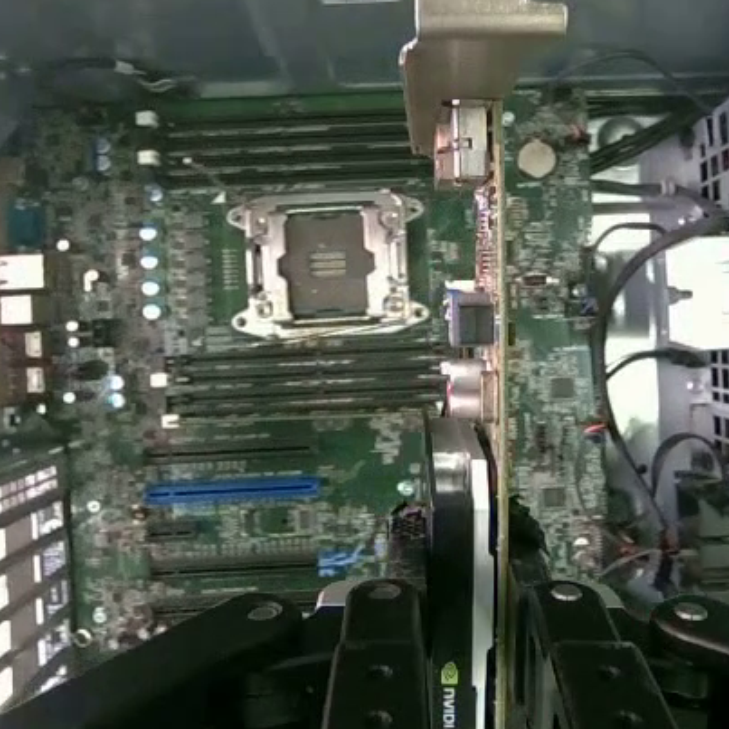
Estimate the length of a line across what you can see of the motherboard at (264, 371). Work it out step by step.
Actual size ≈ 30.2 cm
Edge pixels: (0, 383), (587, 358)
Apparent size = √((587 − 0)² + (383 − 358)²) = 588 px
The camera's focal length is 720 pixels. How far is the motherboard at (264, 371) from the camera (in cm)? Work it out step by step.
Distance from the camera = focal length × actual size / apparent size = 720 × 30.2 / 588 = 37.0 cm
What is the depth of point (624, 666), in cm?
8.4
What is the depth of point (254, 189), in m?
0.378
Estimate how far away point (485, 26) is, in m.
0.119
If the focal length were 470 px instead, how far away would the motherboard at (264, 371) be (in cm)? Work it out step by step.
Distance from the camera = focal length × actual size / apparent size = 470 × 30.2 / 588 = 24.1 cm
